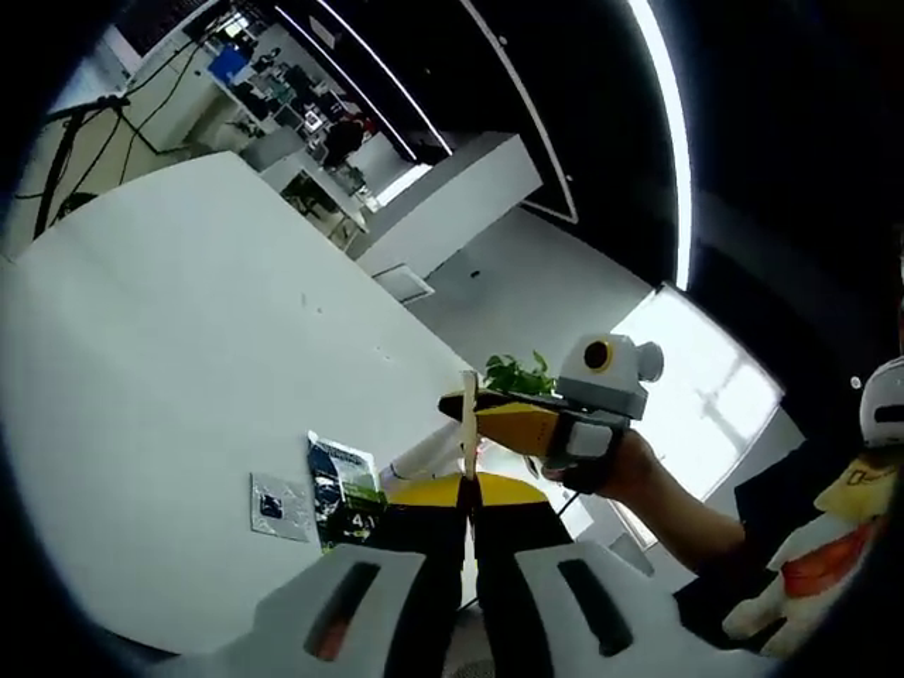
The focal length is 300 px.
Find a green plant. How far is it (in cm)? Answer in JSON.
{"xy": [506, 377], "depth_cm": 117.7}
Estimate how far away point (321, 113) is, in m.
3.453
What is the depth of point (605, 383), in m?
0.221
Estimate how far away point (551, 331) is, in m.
2.940
